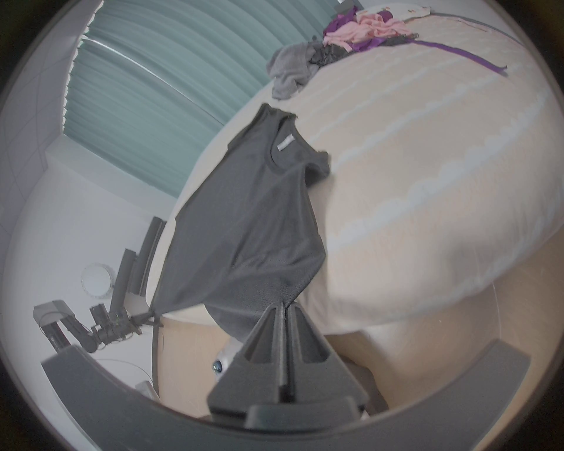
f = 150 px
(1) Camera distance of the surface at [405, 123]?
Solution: 10.5 cm.
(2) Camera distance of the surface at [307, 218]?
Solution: 12.8 cm.
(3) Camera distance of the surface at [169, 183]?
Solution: 206.3 cm.
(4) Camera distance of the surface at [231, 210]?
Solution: 24.5 cm.
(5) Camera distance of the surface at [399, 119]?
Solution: 11.1 cm.
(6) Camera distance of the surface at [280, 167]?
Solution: 21.0 cm.
